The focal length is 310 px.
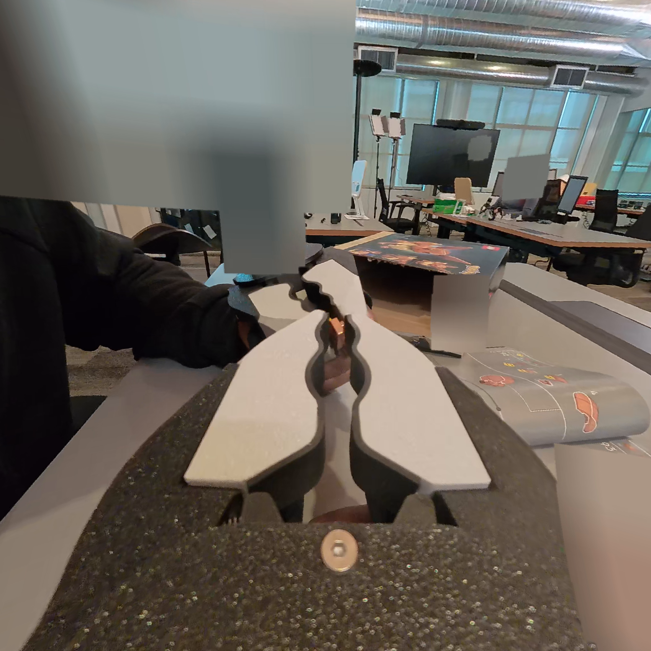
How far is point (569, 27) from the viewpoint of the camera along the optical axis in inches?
156.96

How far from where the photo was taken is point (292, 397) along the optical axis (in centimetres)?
8.3

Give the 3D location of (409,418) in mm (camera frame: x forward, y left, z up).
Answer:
(76, -22, -24)

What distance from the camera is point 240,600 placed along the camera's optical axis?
0.043m

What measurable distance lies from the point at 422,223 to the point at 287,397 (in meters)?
5.416

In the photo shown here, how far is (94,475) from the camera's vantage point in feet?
0.700

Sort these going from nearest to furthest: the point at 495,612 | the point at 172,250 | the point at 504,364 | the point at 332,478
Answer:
the point at 495,612 < the point at 332,478 < the point at 504,364 < the point at 172,250

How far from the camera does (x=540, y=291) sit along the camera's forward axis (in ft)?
1.919

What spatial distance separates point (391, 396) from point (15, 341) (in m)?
0.281

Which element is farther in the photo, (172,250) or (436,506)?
(172,250)

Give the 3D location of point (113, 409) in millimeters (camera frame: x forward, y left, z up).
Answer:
(275, 182, -74)

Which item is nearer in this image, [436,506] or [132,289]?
[436,506]

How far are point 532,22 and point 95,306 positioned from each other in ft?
19.466

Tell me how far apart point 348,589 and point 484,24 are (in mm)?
6289

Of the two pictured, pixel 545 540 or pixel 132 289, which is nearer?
pixel 545 540

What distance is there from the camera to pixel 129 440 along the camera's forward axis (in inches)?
9.53

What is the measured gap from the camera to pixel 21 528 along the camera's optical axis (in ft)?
0.596

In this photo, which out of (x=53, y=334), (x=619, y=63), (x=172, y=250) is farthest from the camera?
(x=619, y=63)

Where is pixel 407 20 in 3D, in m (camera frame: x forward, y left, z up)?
(4.227, -1.122, 4.042)

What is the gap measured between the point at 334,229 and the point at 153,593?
1.862 metres

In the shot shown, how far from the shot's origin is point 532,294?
1.849ft

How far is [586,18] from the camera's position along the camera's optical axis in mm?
3835

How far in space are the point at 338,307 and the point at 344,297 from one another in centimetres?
1.0
